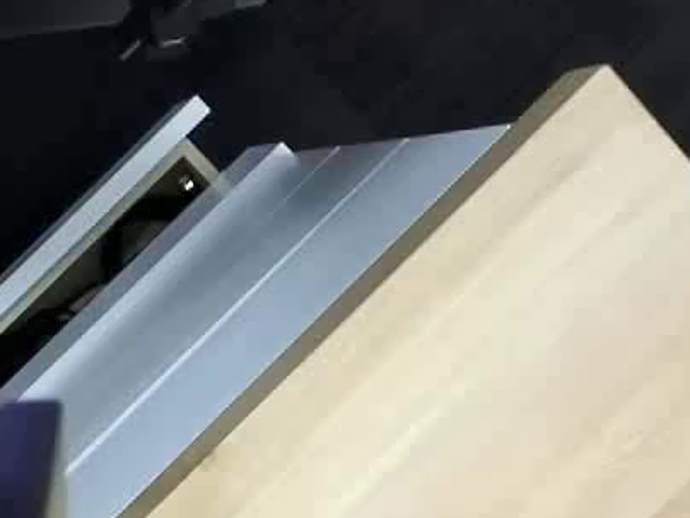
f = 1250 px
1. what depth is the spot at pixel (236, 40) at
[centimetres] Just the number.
136.8
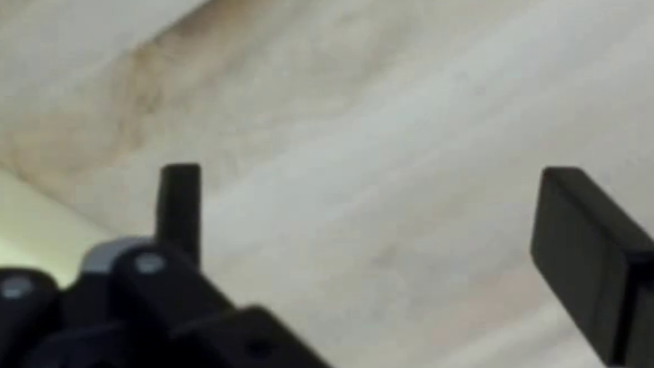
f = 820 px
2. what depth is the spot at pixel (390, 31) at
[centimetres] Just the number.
36.9
